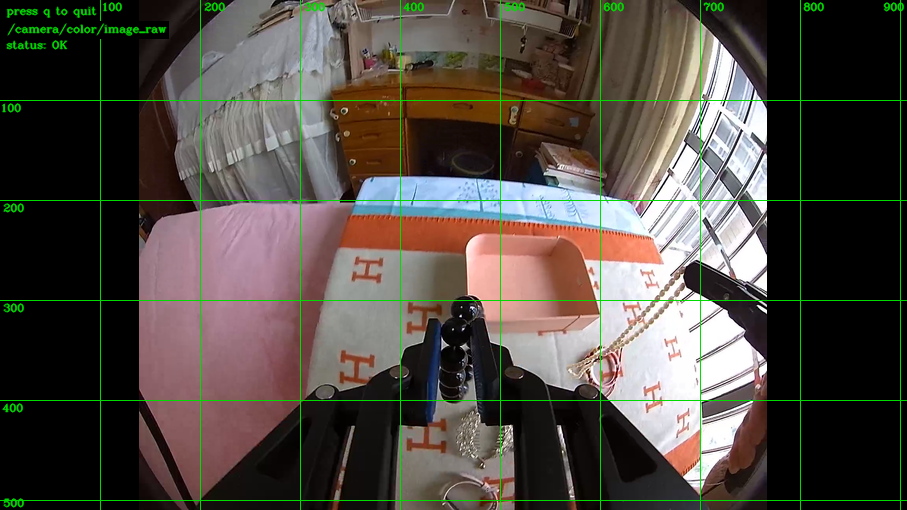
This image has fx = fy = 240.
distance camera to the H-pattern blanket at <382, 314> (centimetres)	31
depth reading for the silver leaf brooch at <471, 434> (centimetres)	23
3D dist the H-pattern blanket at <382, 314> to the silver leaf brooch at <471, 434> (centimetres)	19
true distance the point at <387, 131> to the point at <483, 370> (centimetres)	115
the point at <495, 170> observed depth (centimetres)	127
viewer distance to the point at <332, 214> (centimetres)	58
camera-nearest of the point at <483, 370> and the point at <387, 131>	point at <483, 370>
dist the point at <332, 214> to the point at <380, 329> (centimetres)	42
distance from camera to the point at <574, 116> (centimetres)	82
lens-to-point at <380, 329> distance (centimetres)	30
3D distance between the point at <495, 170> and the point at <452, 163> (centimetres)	25
